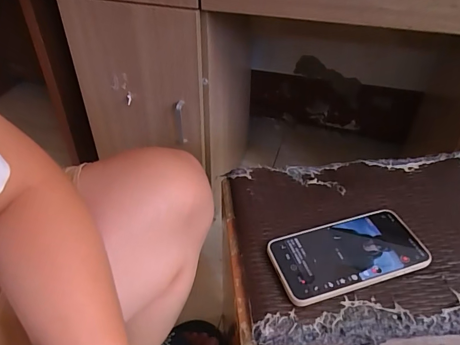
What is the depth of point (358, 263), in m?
0.403
